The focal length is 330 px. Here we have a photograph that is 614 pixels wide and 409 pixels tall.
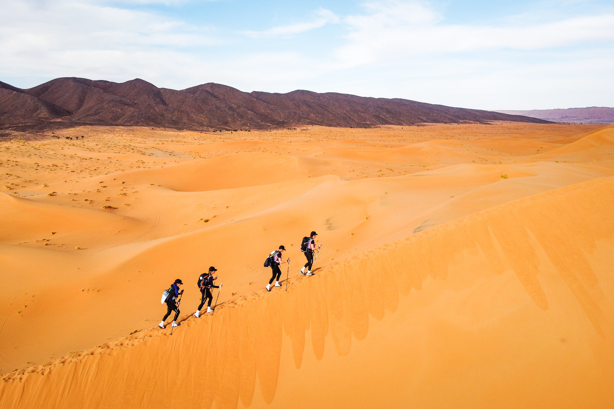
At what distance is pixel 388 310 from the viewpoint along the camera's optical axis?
251 inches

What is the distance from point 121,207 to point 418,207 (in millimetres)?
16695

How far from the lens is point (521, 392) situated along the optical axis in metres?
4.60

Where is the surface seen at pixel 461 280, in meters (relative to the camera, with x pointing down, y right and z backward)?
(1.50, 3.03, -6.55)

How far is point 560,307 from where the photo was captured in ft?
18.4

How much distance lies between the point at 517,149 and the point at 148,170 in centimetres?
4376

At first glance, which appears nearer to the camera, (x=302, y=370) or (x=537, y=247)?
(x=302, y=370)

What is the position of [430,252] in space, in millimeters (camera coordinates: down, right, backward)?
(1070, 2719, -7348)

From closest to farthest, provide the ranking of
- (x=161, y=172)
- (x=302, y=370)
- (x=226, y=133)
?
(x=302, y=370) → (x=161, y=172) → (x=226, y=133)

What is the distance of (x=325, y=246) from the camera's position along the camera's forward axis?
38.9 feet

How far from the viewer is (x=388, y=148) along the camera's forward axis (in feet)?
132

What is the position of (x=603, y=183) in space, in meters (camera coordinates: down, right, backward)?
(-0.53, 7.52, -8.45)

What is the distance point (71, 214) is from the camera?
1588cm

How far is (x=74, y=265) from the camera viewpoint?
35.7ft

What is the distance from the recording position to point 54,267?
10492 millimetres

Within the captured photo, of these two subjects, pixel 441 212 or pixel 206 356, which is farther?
pixel 441 212

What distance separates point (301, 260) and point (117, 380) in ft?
20.3

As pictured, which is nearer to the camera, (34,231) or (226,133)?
(34,231)

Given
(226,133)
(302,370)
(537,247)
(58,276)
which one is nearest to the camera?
(302,370)

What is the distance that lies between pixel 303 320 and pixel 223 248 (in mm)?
6612

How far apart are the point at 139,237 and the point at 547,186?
17.4m

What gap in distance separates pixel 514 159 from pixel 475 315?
33.2 metres

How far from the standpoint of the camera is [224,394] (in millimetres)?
5570
